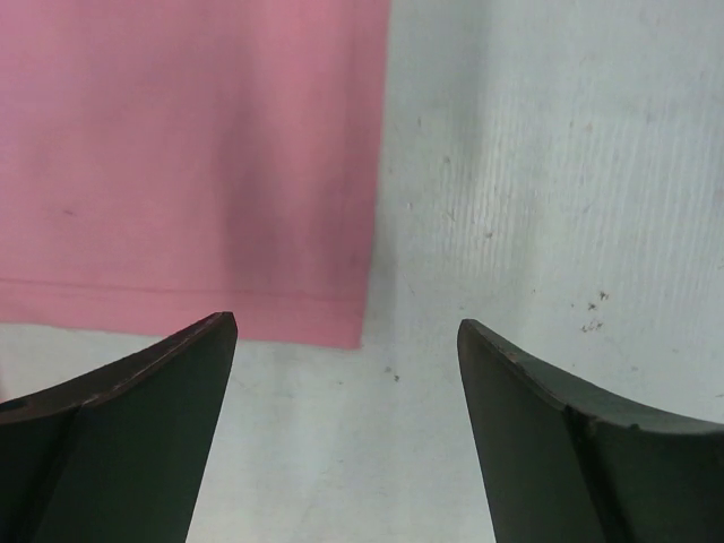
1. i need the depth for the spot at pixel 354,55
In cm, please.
That's 18.1cm.
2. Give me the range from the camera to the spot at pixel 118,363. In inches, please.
Maybe 3.9in.
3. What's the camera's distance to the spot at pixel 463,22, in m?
Roughly 0.178m.
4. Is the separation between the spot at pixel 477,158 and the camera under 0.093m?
no
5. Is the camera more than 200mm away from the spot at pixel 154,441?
no
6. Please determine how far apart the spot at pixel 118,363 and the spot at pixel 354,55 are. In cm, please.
I get 14.7cm.
